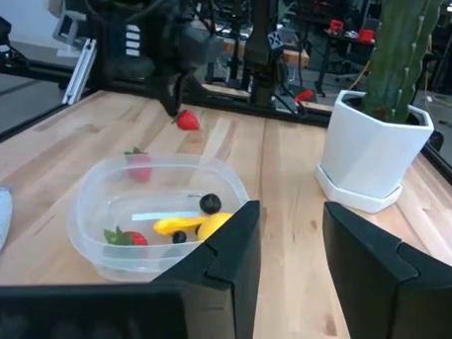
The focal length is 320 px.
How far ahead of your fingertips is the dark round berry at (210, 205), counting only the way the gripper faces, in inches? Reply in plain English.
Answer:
The forward offset of the dark round berry at (210, 205) from the gripper's fingertips along the tool axis is 9.4 inches.
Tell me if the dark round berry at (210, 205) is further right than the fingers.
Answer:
no
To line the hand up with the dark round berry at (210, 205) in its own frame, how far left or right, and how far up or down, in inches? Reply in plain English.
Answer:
The alignment correction needed for the dark round berry at (210, 205) in the gripper frame is 3.1 inches to the left and 4.9 inches down.
